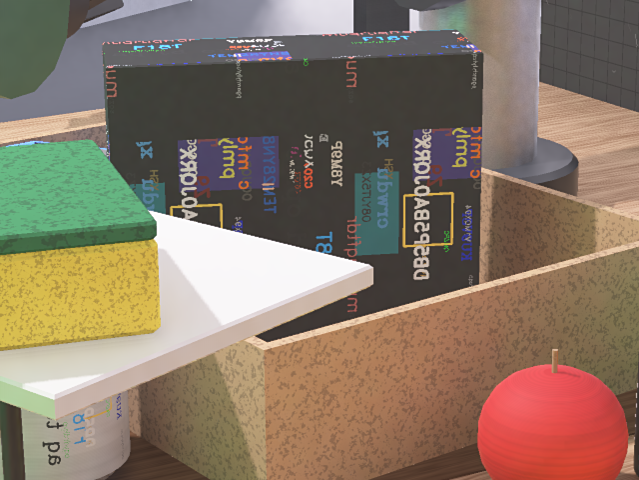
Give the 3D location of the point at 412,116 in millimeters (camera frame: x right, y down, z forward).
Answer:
(47, -62, 914)

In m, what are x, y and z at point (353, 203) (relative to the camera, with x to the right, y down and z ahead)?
(0.018, -0.019, 0.923)

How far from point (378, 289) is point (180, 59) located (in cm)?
15.8

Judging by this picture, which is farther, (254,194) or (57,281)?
(254,194)

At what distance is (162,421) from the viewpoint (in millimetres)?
830

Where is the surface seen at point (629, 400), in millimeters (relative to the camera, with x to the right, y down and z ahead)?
(152, 79, 887)

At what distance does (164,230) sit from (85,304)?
116 millimetres

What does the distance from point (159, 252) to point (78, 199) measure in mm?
71

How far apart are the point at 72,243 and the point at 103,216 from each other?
0.016 metres

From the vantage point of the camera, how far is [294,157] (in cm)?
91.1

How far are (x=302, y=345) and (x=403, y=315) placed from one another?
0.056 metres

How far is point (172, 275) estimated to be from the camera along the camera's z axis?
60.9 cm

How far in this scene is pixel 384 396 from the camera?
797 mm

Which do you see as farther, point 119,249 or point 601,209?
point 601,209

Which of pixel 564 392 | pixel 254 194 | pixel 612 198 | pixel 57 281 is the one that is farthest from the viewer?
pixel 612 198

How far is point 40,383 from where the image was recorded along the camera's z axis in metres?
0.519

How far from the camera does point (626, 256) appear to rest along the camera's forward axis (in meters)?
0.873

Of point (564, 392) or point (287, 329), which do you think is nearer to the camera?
point (564, 392)

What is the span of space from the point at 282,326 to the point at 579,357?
160mm

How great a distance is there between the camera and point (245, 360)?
0.762 m

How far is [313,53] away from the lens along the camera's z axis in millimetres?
909

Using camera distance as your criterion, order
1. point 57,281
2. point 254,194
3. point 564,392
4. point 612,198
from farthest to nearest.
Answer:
point 612,198, point 254,194, point 564,392, point 57,281

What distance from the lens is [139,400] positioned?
2.769 ft
